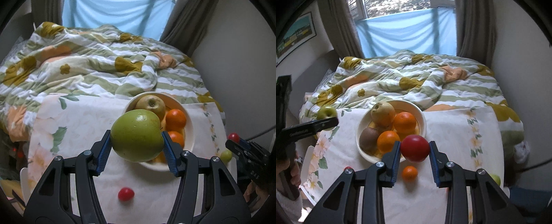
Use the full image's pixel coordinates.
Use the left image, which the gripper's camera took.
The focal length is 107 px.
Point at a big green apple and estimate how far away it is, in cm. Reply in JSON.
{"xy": [137, 136], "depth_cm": 8.2}
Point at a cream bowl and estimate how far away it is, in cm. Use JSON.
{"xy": [190, 136], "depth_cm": 25.5}
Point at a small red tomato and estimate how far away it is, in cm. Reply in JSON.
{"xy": [125, 194], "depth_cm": 15.0}
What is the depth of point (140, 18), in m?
0.974
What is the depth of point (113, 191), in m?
0.163
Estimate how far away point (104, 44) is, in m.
0.723
